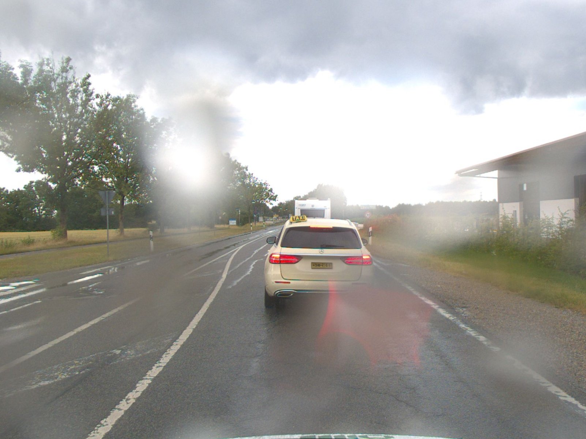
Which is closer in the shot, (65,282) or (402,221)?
(65,282)

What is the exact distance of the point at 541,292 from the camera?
508 inches

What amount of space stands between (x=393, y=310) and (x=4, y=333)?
18.6ft

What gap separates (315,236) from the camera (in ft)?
29.6

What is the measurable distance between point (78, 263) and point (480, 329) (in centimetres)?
1905

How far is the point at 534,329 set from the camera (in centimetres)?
837

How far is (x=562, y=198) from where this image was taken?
182 ft

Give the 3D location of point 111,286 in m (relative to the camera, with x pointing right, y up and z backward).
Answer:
(-4.15, -1.46, -13.69)

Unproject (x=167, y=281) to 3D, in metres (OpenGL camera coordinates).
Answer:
(-3.07, -1.46, -14.67)

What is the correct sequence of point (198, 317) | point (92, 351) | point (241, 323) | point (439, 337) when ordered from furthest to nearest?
point (198, 317)
point (241, 323)
point (439, 337)
point (92, 351)

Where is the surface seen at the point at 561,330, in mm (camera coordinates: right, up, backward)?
(3847, -1518, -8346)

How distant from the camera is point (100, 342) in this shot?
733 cm

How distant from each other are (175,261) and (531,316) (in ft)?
48.9

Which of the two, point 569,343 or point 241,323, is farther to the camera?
point 241,323

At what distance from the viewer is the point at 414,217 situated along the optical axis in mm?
44514

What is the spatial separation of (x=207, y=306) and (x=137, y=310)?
115cm

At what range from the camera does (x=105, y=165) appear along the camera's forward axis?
4443 cm

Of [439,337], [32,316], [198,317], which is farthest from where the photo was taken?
[32,316]

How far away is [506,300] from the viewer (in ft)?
39.4

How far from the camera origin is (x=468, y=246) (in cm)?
2935

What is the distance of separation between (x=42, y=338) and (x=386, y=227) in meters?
51.2

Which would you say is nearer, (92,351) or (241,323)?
(92,351)

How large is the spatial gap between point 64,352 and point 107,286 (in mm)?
7036
